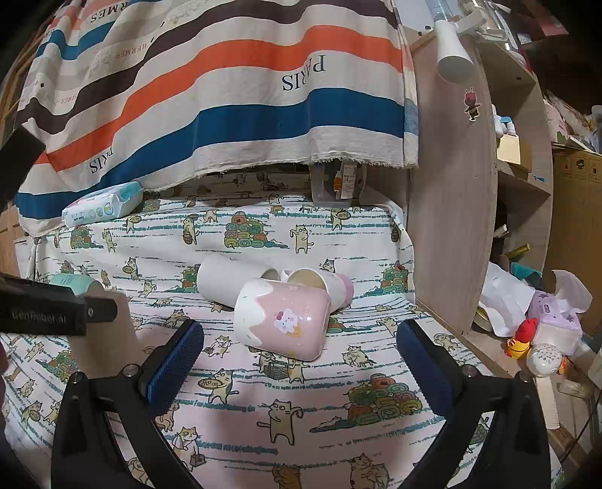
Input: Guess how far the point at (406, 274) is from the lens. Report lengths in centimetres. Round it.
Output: 43 centimetres.
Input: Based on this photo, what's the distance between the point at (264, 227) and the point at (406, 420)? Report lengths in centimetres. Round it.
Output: 35 centimetres.
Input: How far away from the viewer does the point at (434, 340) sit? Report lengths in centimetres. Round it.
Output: 27 centimetres.
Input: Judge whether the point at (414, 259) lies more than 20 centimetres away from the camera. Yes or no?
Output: Yes.
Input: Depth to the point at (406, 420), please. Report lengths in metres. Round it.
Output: 0.16 metres.
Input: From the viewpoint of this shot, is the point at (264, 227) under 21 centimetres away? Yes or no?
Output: No.
